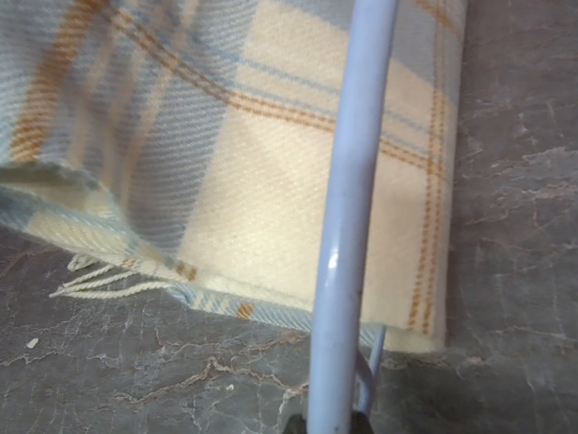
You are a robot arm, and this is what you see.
What's the depth to the point at (189, 108), in inches? No need to be exact. Format: JSON Answer: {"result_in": 5}
Verify: the point at (63, 328) has smaller depth from the camera than the point at (286, 102). Format: JSON Answer: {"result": false}
Could you estimate how far the point at (507, 141) is from the camera, in inches? No need to be exact. Format: JSON Answer: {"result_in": 7}
What depth would a depth sensor at the camera report for the point at (502, 106), in inches? No need to be exact. Format: JSON Answer: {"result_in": 8}
